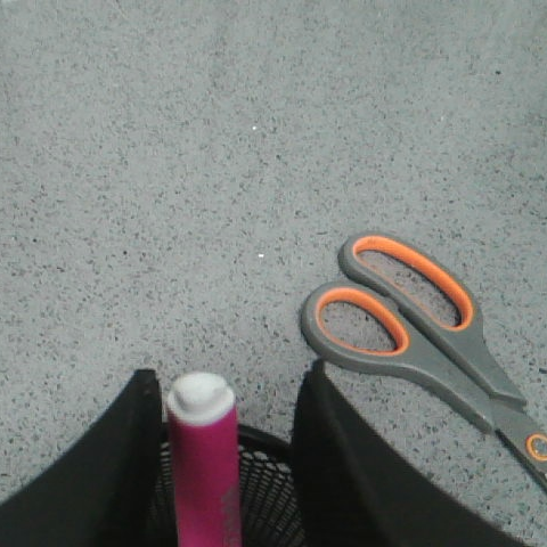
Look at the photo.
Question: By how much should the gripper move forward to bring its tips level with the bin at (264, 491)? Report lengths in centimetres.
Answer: 1.8

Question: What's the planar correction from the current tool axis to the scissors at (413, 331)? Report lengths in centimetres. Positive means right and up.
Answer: [8.5, -5.3]

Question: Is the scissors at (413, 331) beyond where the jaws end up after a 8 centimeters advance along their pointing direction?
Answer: Yes.

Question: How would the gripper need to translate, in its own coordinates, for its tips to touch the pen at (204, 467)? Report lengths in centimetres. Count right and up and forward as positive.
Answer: [-0.5, -1.7, 0.2]

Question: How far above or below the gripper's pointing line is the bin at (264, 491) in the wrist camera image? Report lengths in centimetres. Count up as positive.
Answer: -3.8

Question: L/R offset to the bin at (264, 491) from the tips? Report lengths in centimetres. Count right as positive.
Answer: 0.9

